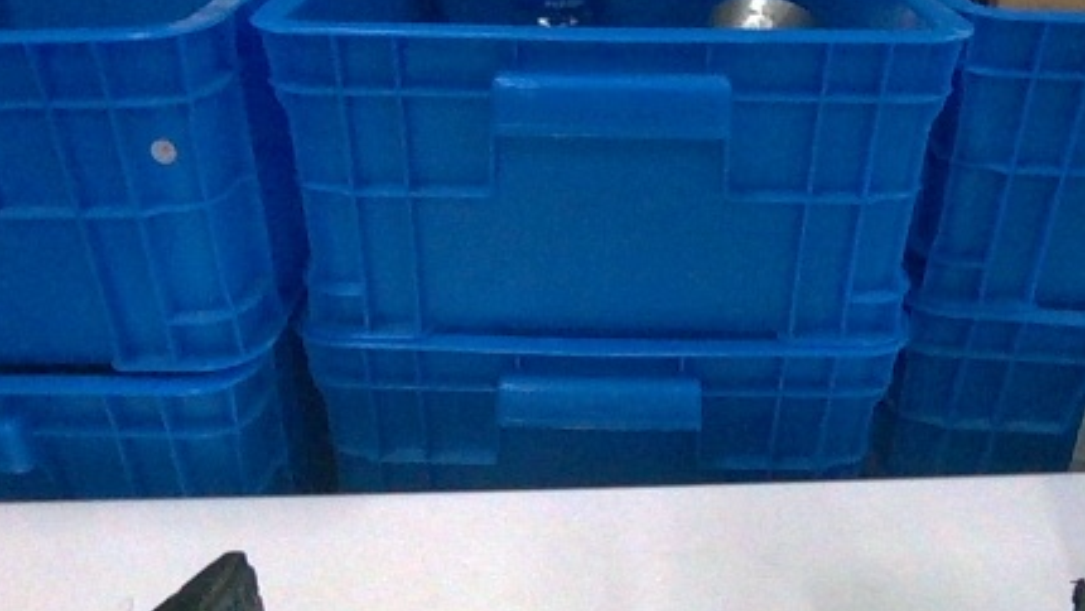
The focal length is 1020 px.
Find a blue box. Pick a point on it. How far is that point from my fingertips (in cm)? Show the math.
Where the fingertips would meet: pixel (681, 567), depth ~ 10.0 cm
Blue box: pixel (652, 172), depth ~ 47.0 cm
Forward = object depth - fingertip depth = 47.0 - 10.0 = 37.0 cm
Right of the fingertips ~ 1.9 cm
Down from the fingertips ~ -9.8 cm
Straight-line distance = sqrt(forward**2 + right**2 + down**2) = sqrt(37.0**2 + 1.9**2 + (-9.8)**2) = 38.3 cm
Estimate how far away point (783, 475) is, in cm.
56.1
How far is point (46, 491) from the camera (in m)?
0.517
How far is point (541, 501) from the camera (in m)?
0.493
